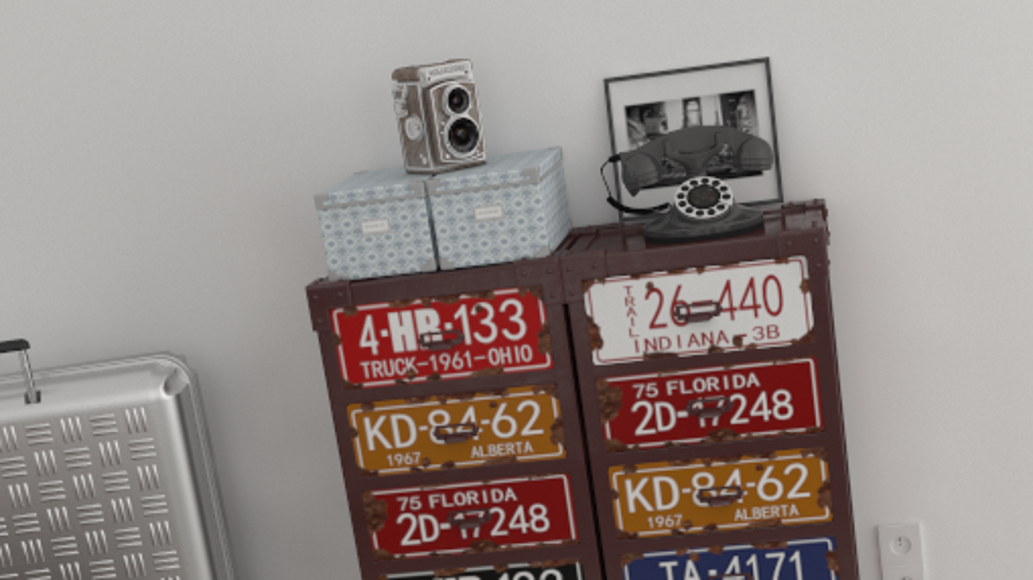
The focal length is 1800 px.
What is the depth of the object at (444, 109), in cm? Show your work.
Opposite edges: (429, 63), (446, 171)
Real size ≈ 16.2 cm
Size in the image = √((446 − 429)² + (171 − 63)²) = 109 px
Depth = focal length × real size / size in the image = 1800 × 16.2 / 109 = 267.5 cm
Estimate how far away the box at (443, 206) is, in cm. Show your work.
Opposite edges: (320, 230), (567, 197)
Real size ≈ 37.4 cm
Size in the image = √((567 − 320)² + (230 − 197)²) = 249 px
Depth = focal length × real size / size in the image = 1800 × 37.4 / 249 = 270.4 cm
